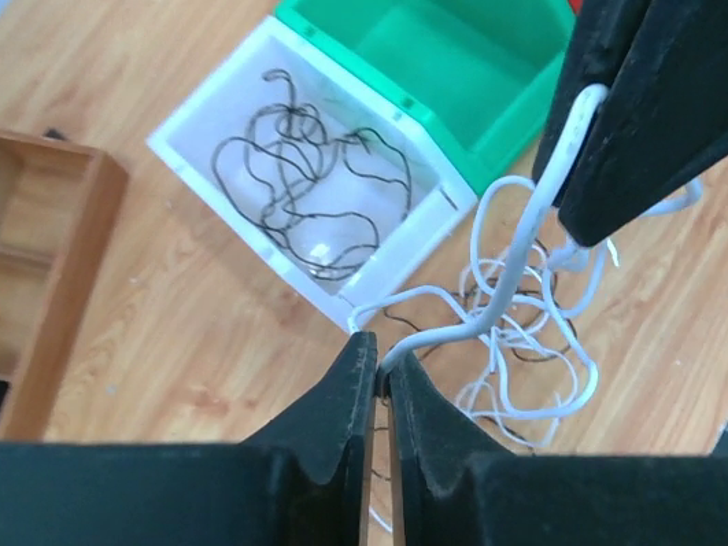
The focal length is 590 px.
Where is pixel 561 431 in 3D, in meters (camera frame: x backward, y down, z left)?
(-0.354, 0.096, -0.120)

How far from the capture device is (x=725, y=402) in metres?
0.336

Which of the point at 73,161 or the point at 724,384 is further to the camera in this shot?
the point at 73,161

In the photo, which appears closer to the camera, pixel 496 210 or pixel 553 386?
pixel 553 386

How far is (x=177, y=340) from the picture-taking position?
0.434 m

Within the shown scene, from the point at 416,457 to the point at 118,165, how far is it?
44.9cm

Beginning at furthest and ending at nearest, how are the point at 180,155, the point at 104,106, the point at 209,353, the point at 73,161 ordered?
the point at 104,106
the point at 73,161
the point at 209,353
the point at 180,155

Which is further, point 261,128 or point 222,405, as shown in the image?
point 261,128

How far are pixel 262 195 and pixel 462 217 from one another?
0.514 feet

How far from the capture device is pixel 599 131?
0.273 ft

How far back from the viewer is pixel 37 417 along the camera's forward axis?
42.9cm

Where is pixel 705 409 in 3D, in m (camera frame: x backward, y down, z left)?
(-0.337, 0.080, -0.200)

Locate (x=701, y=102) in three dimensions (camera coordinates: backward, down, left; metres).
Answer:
(-0.079, -0.023, -0.046)

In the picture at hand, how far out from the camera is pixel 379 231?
1.363 ft

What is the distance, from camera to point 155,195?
0.475 metres

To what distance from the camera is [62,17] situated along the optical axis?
55.8 cm

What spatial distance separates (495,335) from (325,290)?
112 millimetres

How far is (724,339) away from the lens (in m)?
0.345

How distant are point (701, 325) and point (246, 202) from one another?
0.320 metres

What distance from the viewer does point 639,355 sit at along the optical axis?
13.97 inches

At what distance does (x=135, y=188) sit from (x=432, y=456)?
0.458m

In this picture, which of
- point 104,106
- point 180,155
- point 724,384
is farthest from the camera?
point 104,106
